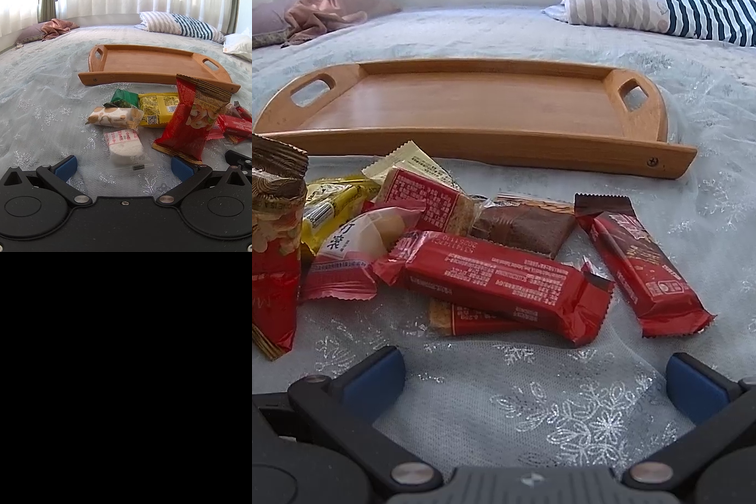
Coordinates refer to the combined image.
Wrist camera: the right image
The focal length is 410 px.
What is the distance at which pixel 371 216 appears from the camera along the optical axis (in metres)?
0.183

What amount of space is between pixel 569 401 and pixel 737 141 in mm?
305

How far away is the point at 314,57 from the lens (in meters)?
0.700

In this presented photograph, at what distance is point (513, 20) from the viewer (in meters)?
1.073

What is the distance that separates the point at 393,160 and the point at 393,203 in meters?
0.050

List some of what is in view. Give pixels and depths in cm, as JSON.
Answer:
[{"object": "striped pillow", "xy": [676, 9], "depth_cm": 103.3}, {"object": "brown packet", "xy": [525, 229], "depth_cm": 18.7}]

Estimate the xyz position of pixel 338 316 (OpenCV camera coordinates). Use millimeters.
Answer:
(-71, 27, 164)

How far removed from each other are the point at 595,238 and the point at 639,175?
9.8cm

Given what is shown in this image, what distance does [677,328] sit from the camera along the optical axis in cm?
15.0

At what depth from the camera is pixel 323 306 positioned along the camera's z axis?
0.550ft

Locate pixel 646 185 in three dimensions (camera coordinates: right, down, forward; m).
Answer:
(0.094, -0.045, 0.258)

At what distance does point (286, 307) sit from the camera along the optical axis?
151mm

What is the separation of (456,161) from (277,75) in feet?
1.464

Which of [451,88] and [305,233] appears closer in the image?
[305,233]

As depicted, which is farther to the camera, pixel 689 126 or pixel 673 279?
pixel 689 126

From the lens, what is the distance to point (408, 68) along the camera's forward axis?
47.4 centimetres

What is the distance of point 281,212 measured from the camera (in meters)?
0.135

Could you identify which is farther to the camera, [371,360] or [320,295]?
[320,295]
